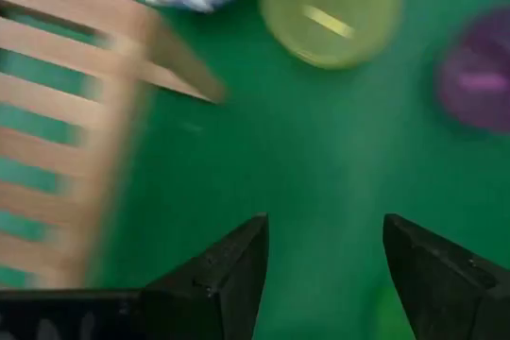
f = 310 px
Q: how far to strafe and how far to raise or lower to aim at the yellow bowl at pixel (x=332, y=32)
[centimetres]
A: Go 2.3 centimeters to the right and 8.4 centimeters up.
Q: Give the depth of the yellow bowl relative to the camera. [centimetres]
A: Approximately 30.9 centimeters.
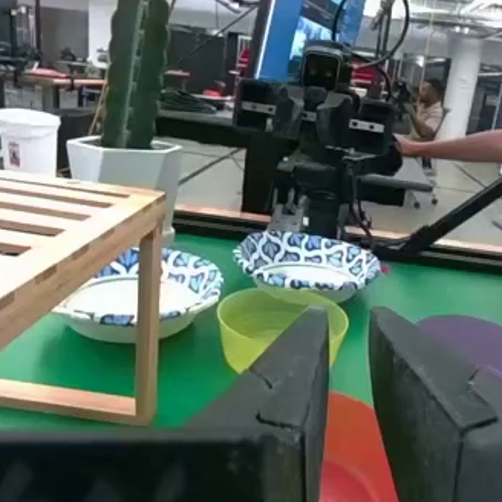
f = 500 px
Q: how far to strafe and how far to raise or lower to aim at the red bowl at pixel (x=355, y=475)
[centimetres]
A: Go 2.3 centimeters to the right and 19.9 centimeters down.
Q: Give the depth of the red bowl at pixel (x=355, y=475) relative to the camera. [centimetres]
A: Approximately 32.4 centimeters.
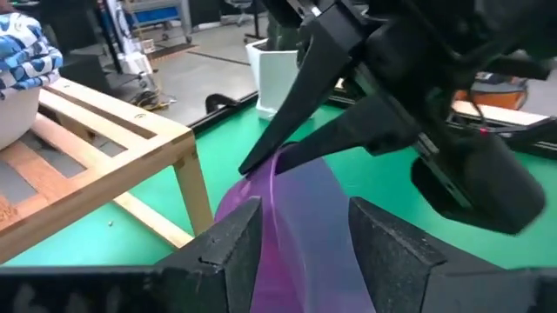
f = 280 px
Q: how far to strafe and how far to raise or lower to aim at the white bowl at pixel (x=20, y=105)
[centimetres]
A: Go 18.1 centimeters to the left and 2.6 centimeters up.
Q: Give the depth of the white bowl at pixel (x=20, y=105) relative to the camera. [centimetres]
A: Approximately 18.3 centimeters.
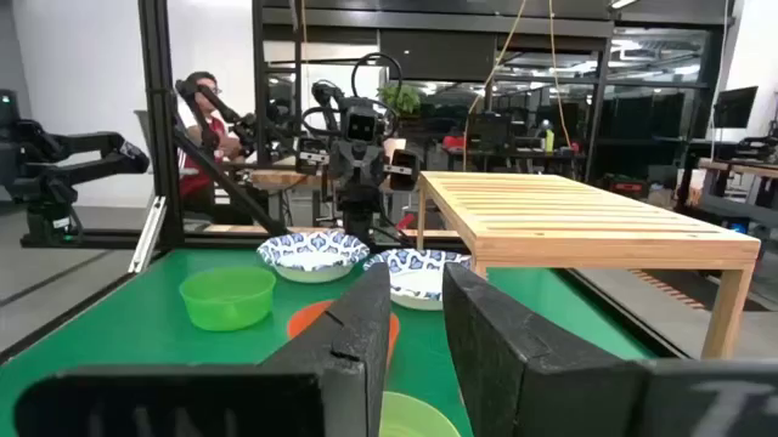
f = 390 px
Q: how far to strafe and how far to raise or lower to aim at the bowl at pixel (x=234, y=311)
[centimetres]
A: Go 17.5 centimeters to the left and 19.1 centimeters down.
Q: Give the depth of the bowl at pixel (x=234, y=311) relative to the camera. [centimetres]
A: Approximately 42.7 centimeters.
